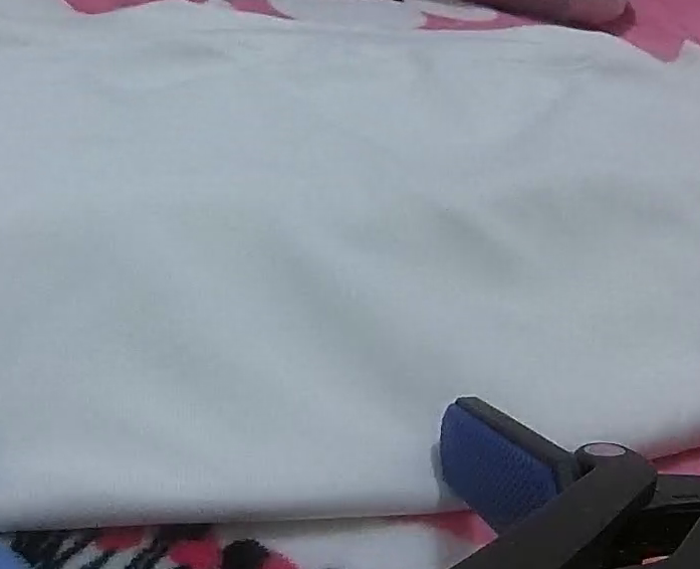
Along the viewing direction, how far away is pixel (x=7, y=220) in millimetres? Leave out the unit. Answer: 165
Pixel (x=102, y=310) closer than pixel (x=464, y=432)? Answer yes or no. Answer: No.
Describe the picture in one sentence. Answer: A black gripper jaw with a blue textured pad is at the edge of a white cloth lying on a pink, patterned fabric.
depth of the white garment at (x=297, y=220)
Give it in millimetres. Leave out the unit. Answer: 187
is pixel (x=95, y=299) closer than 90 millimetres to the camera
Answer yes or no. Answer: No.
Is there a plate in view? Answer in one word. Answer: No
